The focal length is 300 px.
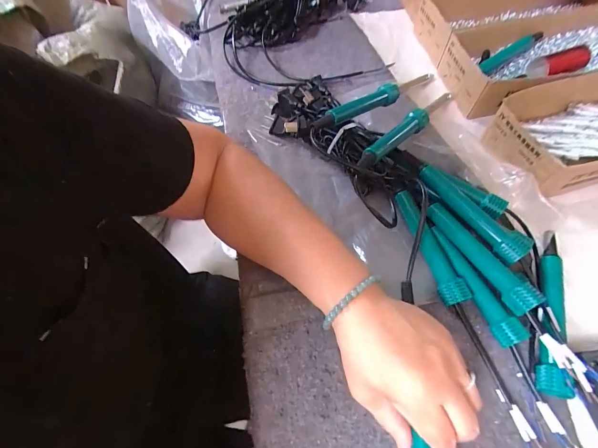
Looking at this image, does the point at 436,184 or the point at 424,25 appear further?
the point at 424,25

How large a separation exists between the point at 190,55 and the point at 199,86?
8.1 centimetres

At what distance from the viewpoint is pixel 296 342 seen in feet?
0.885

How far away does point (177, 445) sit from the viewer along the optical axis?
1.422 feet

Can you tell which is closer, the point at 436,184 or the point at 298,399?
the point at 298,399

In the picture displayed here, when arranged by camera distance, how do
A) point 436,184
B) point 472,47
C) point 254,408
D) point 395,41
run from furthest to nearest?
1. point 395,41
2. point 472,47
3. point 436,184
4. point 254,408

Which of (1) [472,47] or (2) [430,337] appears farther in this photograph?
(1) [472,47]

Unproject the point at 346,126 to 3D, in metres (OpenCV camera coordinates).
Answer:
(0.052, -0.108, 0.336)

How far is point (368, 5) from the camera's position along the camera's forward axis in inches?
22.40

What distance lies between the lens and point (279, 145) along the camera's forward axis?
0.382m

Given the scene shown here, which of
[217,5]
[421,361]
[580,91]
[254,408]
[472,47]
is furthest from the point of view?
[217,5]

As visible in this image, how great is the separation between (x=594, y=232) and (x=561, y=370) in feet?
0.543

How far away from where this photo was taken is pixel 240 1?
57.5cm

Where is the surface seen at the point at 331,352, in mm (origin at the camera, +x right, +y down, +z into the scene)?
(28, 112, 266)

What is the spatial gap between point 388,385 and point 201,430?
15.10 inches

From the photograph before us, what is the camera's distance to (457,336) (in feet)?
0.884

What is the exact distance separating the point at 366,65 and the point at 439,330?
0.389m

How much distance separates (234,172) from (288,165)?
11.5cm

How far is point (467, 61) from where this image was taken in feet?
1.251

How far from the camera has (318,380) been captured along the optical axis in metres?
0.254

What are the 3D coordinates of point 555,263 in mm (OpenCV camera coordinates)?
(241, 37, 286)

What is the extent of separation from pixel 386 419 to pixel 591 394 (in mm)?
152

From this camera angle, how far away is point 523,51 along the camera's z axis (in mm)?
417
